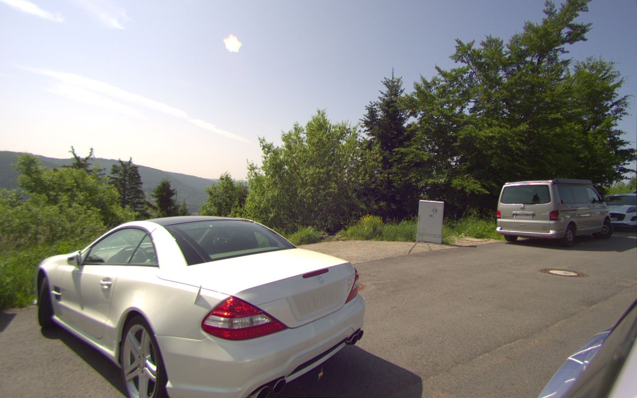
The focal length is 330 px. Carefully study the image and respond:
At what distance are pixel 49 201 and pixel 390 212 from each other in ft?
51.7

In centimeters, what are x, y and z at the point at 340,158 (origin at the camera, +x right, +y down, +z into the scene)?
(114, -154, 1439)

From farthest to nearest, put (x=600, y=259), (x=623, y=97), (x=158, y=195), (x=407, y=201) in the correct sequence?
1. (x=158, y=195)
2. (x=623, y=97)
3. (x=407, y=201)
4. (x=600, y=259)

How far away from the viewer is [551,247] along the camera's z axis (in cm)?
949

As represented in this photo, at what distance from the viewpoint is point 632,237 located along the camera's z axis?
36.6ft

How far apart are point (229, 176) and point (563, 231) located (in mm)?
24694

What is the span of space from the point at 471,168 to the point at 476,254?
1073 centimetres

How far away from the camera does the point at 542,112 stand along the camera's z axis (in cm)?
1649

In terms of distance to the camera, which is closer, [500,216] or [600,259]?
[600,259]

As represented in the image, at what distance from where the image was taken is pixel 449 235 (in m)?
11.8

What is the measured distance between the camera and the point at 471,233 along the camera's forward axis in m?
12.5

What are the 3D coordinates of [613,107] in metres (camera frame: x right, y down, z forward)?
(17.82, -5.04, 19.63)

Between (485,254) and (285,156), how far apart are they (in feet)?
33.0

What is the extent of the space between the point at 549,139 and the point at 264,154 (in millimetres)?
13497

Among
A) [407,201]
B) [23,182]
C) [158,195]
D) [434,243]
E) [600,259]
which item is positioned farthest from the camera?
[158,195]

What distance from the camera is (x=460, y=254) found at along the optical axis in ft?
27.9

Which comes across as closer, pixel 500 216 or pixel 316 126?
pixel 500 216

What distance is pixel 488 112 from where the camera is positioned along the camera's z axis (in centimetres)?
1589

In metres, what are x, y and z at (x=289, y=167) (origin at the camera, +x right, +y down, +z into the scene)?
(-1.39, -1.45, 18.27)

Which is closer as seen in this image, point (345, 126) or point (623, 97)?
point (345, 126)

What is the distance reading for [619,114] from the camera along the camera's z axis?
19530mm

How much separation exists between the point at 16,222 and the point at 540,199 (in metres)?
15.9

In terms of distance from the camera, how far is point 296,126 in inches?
682
